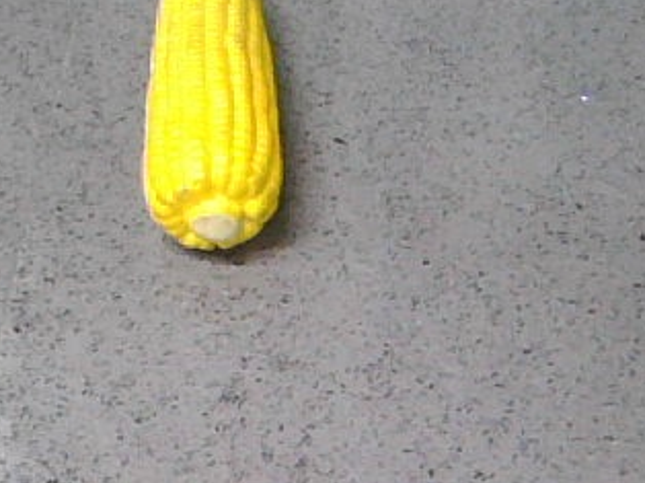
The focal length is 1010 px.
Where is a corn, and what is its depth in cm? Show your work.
Pixel: (216, 89)
Endpoints: (146, 92), (280, 92)
Size in the image = 280 − 146 = 134 px
Physical size ≈ 5.2 cm
Distance = focal length × physical size ÷ size in the image = 1010 × 5.2 ÷ 134 = 39.2 cm
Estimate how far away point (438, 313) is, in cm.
36.7
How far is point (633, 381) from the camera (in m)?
0.35
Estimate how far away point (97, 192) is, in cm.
41.0
